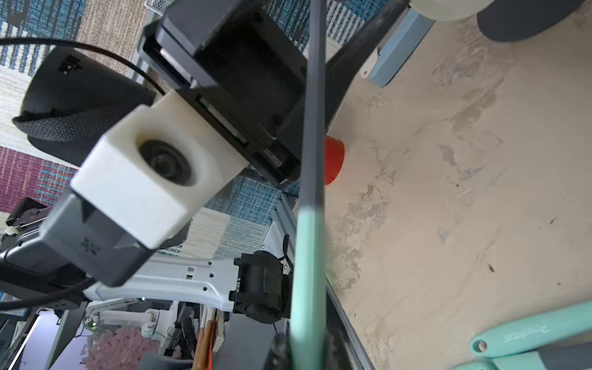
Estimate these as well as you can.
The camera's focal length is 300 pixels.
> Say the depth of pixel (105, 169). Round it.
10 cm
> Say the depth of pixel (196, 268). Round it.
45 cm
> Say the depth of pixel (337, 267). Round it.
51 cm
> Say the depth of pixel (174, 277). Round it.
44 cm
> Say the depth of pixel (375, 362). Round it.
39 cm
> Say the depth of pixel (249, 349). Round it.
68 cm
